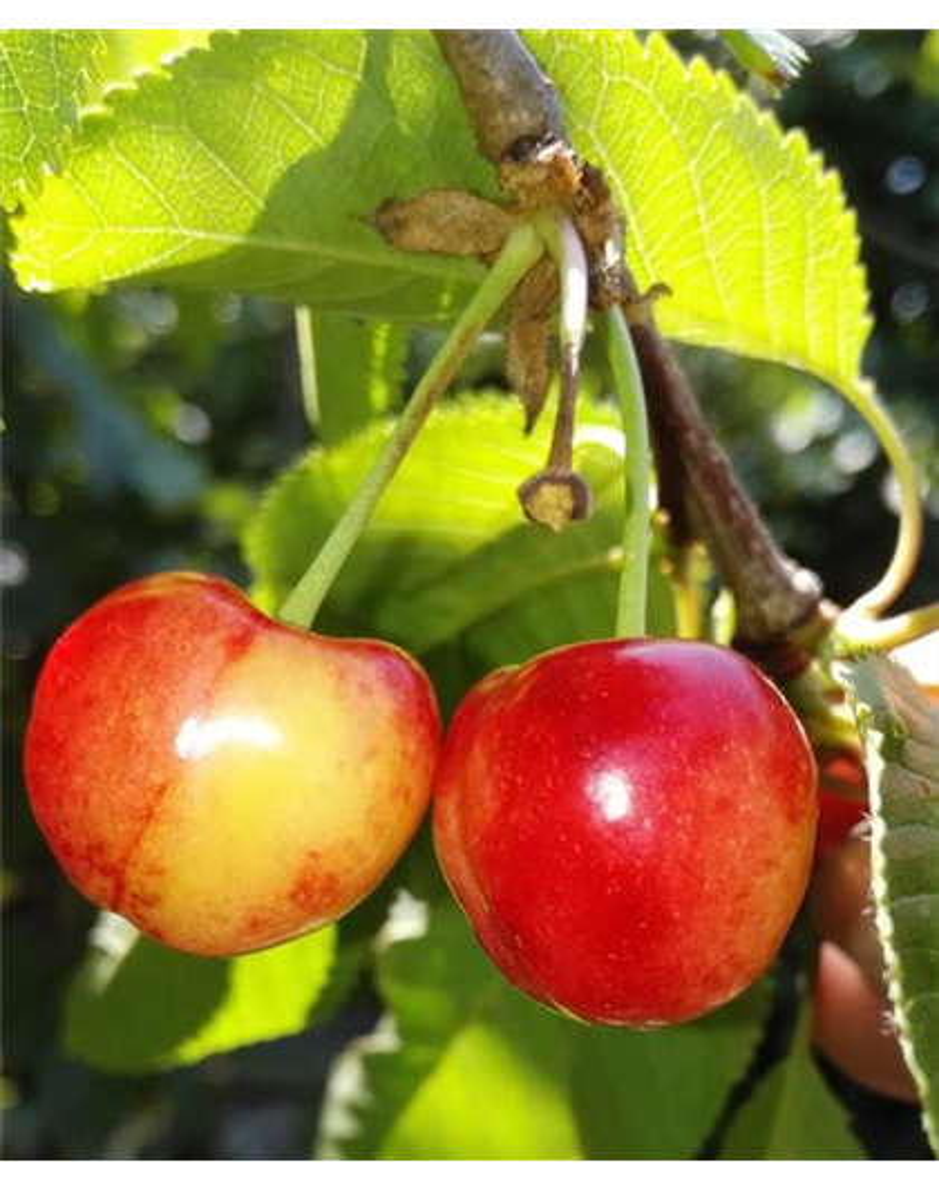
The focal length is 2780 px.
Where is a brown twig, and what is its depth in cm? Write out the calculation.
Position in the image: (671, 396)
Endpoints: (470, 30), (801, 665)
Span in pixels = √((801 - 470)² + (665 - 30)²) = 716 px
Real span ≈ 4.8 cm
Distance = focal length × real span / span in pixels = 2780 × 4.8 / 716 = 18.6 cm
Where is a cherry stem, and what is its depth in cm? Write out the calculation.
Position in the image: (412, 421)
Endpoints: (291, 622), (533, 229)
Span in pixels = √((533 - 291)² + (622 - 229)²) = 462 px
Real span ≈ 2.7 cm
Distance = focal length × real span / span in pixels = 2780 × 2.7 / 462 = 16.2 cm
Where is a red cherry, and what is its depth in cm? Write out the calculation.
Position in the image: (224, 765)
Endpoints: (32, 721), (421, 810)
Span in pixels = √((421 - 32)² + (810 - 721)²) = 399 px
Real span ≈ 2.2 cm
Distance = focal length × real span / span in pixels = 2780 × 2.2 / 399 = 15.3 cm
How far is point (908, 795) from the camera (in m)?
0.146
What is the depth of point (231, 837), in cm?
15.2
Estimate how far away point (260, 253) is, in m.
0.182
